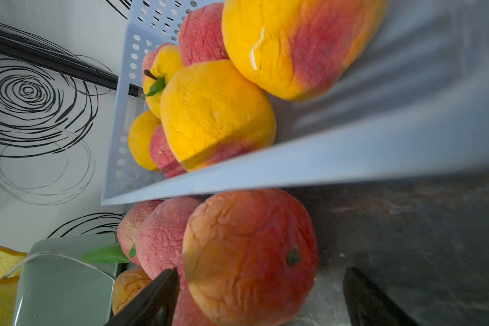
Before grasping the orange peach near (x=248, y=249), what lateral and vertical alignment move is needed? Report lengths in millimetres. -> 6 millimeters left / 29 millimeters up.
